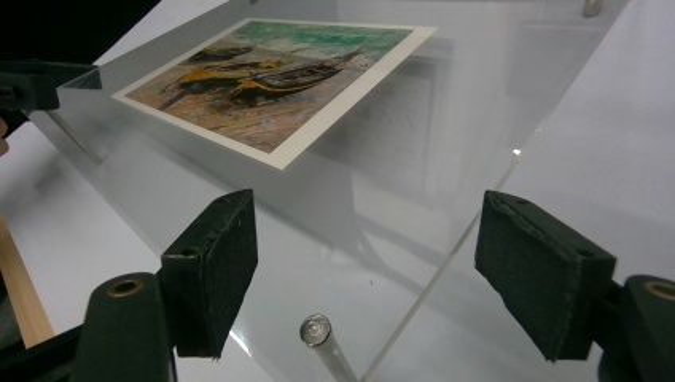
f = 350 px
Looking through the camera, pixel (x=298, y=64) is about 20.0 centimetres away.
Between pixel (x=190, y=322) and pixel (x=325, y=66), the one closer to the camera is pixel (x=190, y=322).
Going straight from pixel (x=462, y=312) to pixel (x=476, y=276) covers 1.6 centimetres.
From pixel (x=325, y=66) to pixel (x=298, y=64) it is 1.9 centimetres.
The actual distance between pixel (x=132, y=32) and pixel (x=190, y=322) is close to 53.5 centimetres.
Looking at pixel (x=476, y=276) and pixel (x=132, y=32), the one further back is pixel (x=132, y=32).
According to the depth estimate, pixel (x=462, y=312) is 13.2 centimetres from the camera.
